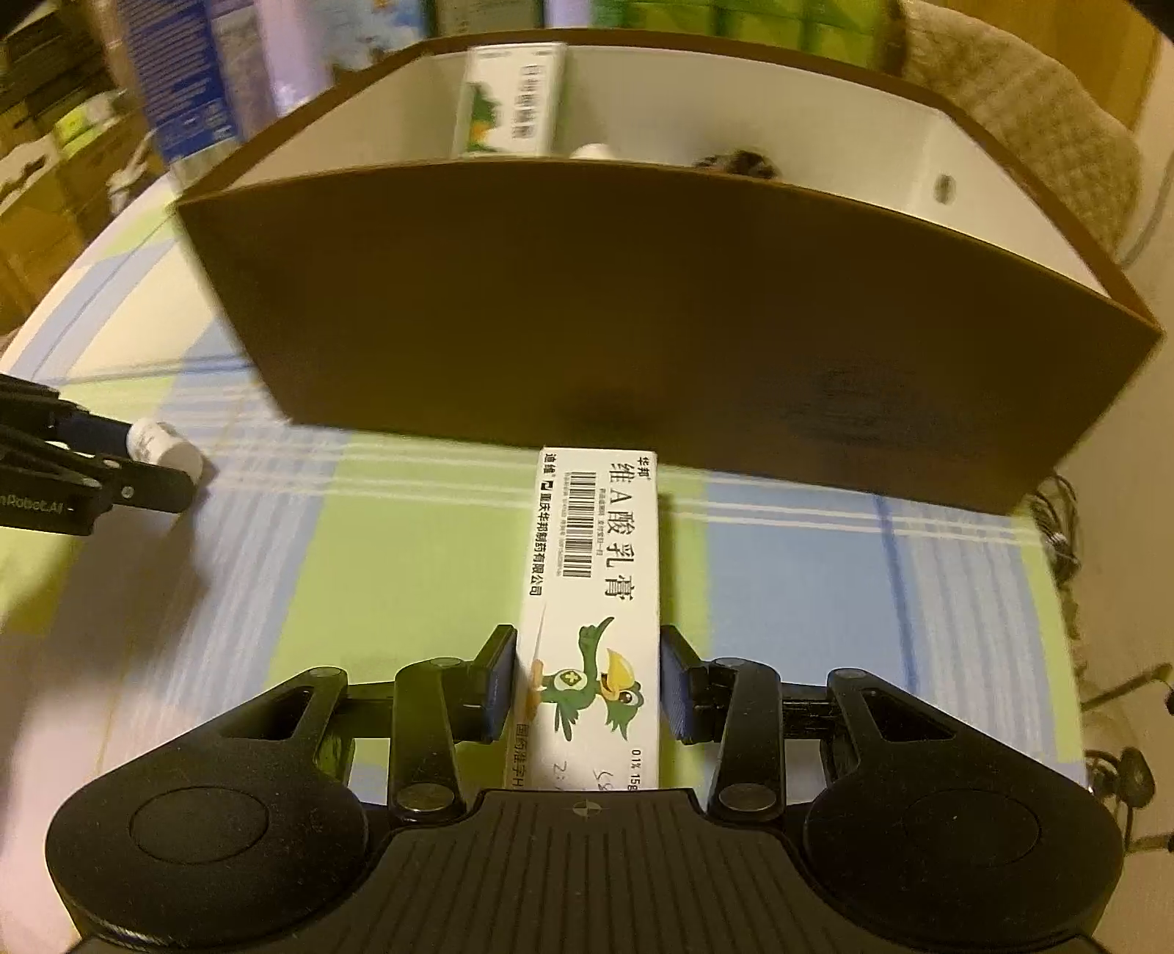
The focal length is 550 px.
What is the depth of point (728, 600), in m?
0.180
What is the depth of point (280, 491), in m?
0.205
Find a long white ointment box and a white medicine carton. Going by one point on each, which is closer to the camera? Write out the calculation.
Long white ointment box: at (594, 586), depth ≈ 13.8 cm
White medicine carton: at (511, 100), depth ≈ 25.0 cm
Depths: 13.8 < 25.0
Closer: long white ointment box
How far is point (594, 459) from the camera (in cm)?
16.9
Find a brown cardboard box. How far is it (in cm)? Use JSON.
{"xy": [660, 310], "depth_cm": 14.6}
